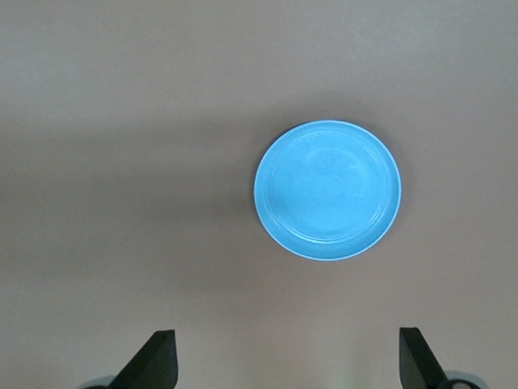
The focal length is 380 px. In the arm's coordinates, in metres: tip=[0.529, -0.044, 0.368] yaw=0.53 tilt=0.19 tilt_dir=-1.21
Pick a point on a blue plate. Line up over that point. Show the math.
Blue plate: at (328, 185)
Where the gripper would land: (310, 160)
Error right in the image ≈ 0.025 m
Error up in the image ≈ -0.037 m
Image right, in the arm's axes = (cos(yaw), sin(yaw)) = (cos(0.53), sin(0.53)) = (0.863, 0.506)
Image up, in the arm's axes = (-sin(yaw), cos(yaw)) = (-0.506, 0.863)
Move = error right × image right + error up × image up = 0.025 × (0.863, 0.506) + (-0.037) × (-0.506, 0.863) = (0.040, -0.019) m
Target = tip + move = (0.529, -0.044) + (0.040, -0.019) = (0.569, -0.063) m
Length of the move = √(0.040² + (-0.019)²) = 0.044 m
Lined up before the move (within 0.02 m)? 0.044 ≥ 0.02, so no
